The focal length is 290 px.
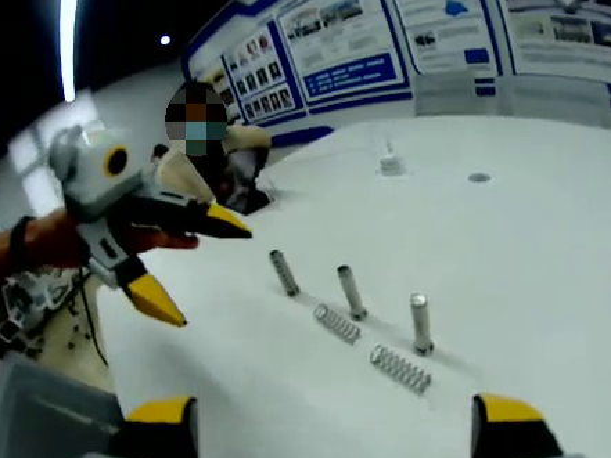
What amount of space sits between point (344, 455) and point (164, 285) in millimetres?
431

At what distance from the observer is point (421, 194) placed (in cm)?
43.6

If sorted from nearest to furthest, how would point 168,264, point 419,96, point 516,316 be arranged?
point 516,316
point 168,264
point 419,96

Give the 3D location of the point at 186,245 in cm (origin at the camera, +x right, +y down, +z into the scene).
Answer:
(-12.1, 1.4, 27.8)

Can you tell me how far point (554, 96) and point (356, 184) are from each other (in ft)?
2.56

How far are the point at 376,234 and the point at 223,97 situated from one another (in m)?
4.09

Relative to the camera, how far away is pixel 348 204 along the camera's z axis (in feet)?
1.61

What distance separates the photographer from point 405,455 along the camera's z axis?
0.442ft

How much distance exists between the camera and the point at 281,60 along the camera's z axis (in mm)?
2726

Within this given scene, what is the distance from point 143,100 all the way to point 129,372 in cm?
475.0

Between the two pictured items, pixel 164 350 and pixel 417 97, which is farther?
pixel 417 97

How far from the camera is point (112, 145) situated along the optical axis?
7.58 inches

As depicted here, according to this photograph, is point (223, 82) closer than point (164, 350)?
No

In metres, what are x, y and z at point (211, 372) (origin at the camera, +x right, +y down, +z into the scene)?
(-0.100, 0.143, 0.260)

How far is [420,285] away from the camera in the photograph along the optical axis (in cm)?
26.8

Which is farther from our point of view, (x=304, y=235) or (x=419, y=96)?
(x=419, y=96)

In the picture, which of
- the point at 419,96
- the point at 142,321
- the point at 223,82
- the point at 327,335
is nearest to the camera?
the point at 327,335

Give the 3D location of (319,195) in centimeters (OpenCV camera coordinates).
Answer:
(2.6, -6.5, 56.8)

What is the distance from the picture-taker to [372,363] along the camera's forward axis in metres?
0.21

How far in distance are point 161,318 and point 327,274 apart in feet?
0.67

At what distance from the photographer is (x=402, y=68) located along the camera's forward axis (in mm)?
1973

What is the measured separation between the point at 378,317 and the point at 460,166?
0.39 meters

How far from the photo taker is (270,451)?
6.60 inches
